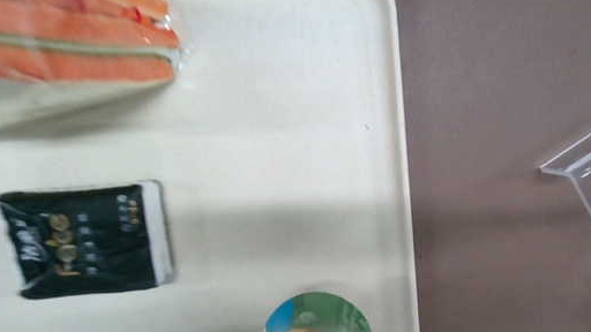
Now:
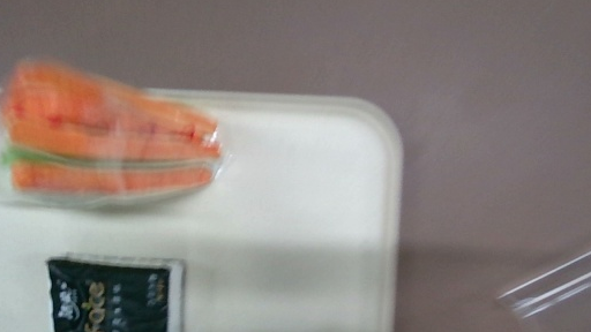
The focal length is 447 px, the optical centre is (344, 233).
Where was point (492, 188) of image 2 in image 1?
[514, 34]
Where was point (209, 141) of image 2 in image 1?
[162, 27]
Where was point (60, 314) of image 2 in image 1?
[24, 257]
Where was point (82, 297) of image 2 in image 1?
[45, 235]
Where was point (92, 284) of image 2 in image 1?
[53, 216]
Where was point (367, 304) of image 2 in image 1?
[382, 200]
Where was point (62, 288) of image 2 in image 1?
[20, 227]
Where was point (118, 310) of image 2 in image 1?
[89, 244]
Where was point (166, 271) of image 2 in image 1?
[137, 189]
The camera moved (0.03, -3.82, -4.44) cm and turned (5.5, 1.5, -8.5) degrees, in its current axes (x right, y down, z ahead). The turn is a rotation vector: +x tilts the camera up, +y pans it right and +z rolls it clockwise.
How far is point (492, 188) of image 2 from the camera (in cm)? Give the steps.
In image 1: (514, 34)
Lens distortion: small
Without the rotation = (514, 34) rotated by (-5.5, -1.5, 8.5) degrees = (518, 110)
Disparity in y = 110 - 188 = -78 px
Pixels from centre = 110 - 233 = -123 px
Depth = (focal length · move down - pixels from centre · move ahead) / disparity = (447 · (-3.82) - (-123) · (-4.44)) / (-78) = (-1707.54 - 546.12) / (-78) = -2253.66 / (-78) = 28.9 cm
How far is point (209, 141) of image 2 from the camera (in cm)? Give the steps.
In image 1: (162, 27)
Lens distortion: small
Without the rotation = (162, 27) rotated by (-5.5, -1.5, 8.5) degrees = (185, 51)
Disparity in y = 51 - 141 = -90 px
Pixels from centre = 51 - 233 = -182 px
Depth = (focal length · move down - pixels from centre · move ahead) / disparity = (447 · (-3.82) - (-182) · (-4.44)) / (-90) = (-1707.54 - 808.08) / (-90) = -2515.62 / (-90) = 28.0 cm
